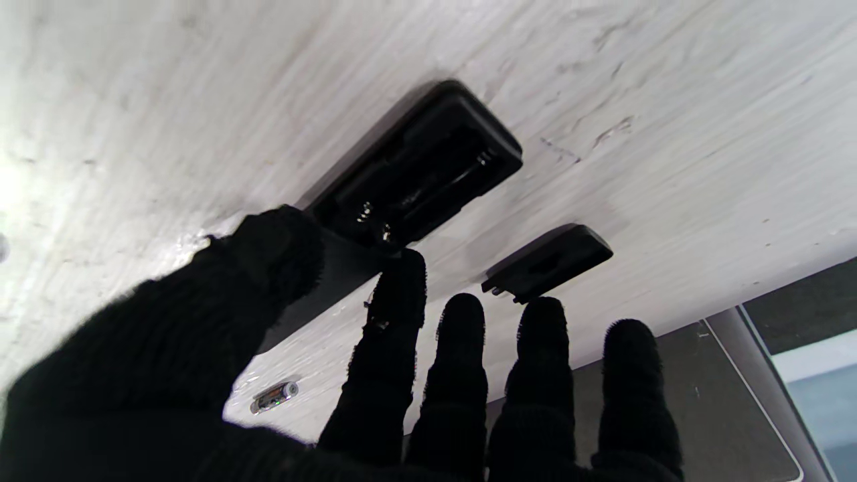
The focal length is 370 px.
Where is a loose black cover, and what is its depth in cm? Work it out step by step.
Pixel: (546, 261)
Edge pixels: (490, 292), (598, 235)
Size in pixels = √((598 − 490)² + (292 − 235)²) = 122 px
Physical size ≈ 6.0 cm
Distance = focal length × physical size / size in pixels = 370 × 6.0 / 122 = 18.2 cm
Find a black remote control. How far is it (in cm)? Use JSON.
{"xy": [414, 180], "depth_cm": 10.6}
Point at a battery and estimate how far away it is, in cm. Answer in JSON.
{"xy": [274, 395], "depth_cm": 25.4}
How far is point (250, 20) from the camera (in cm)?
7.1
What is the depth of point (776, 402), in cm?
36.3
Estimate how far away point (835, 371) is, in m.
0.35
